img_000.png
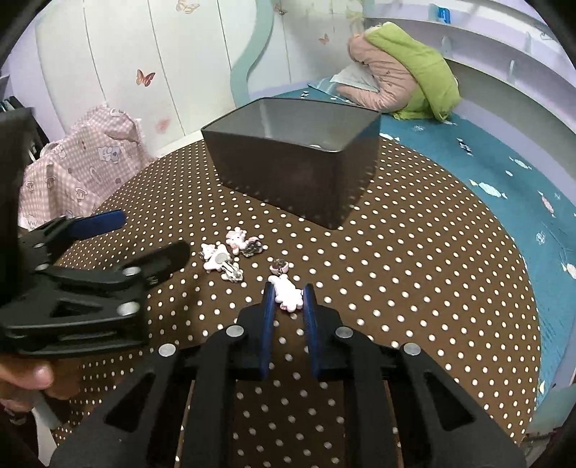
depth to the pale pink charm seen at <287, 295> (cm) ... 13
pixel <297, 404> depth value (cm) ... 10
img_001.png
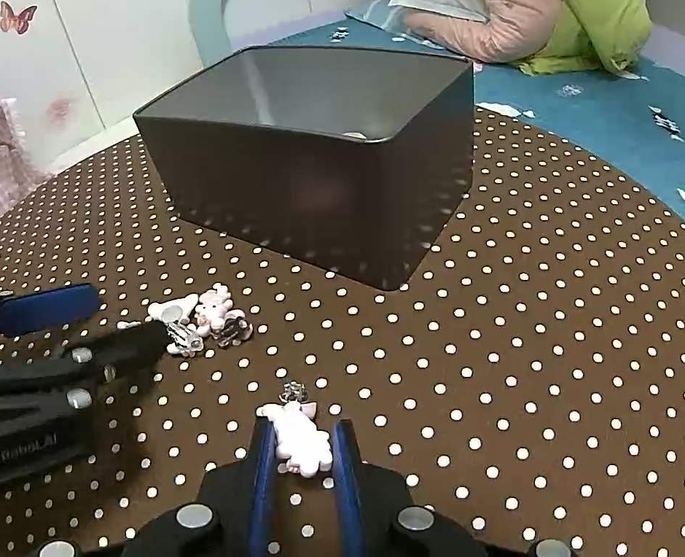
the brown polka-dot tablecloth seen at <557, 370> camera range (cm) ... 15
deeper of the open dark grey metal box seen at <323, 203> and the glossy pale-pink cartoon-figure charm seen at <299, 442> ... open dark grey metal box
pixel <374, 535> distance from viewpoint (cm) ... 7
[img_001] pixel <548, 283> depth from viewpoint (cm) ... 18
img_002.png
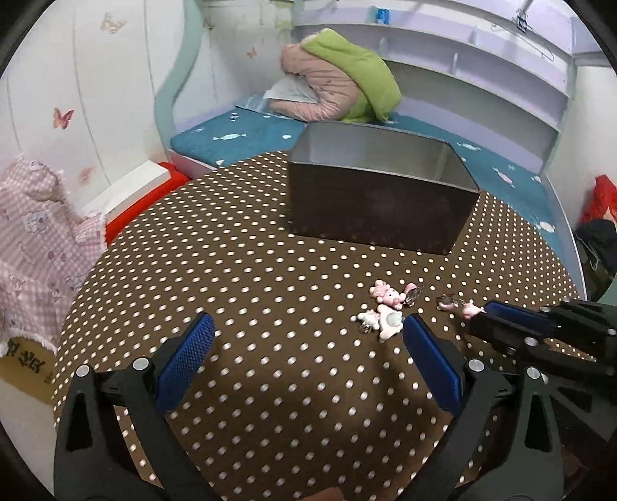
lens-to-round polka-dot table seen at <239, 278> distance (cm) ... 17
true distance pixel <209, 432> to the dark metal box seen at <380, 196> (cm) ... 19
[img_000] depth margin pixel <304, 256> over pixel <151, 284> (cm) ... 6
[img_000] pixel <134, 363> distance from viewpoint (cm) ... 12
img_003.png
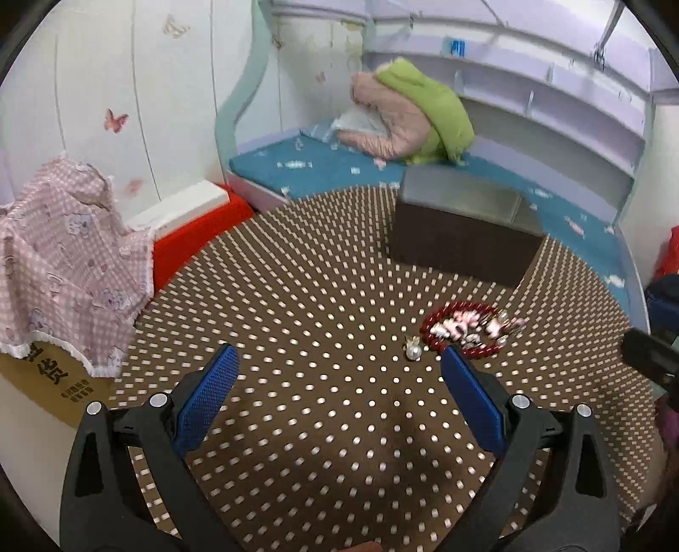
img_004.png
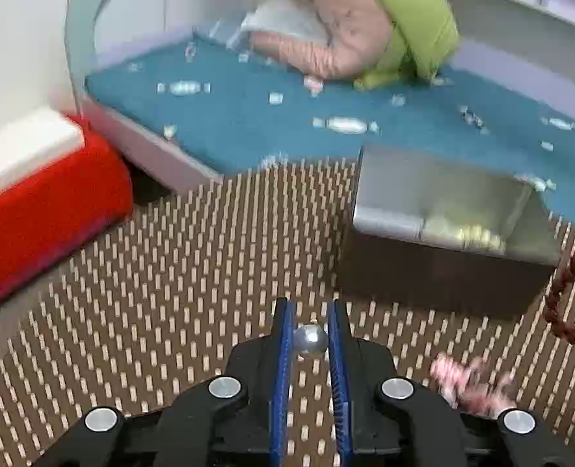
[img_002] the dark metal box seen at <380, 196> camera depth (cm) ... 16
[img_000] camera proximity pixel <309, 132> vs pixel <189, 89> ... pixel <309, 132>
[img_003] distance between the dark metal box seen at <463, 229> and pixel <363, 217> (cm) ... 13
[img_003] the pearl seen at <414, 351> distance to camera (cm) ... 17
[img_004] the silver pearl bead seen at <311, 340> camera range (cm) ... 12
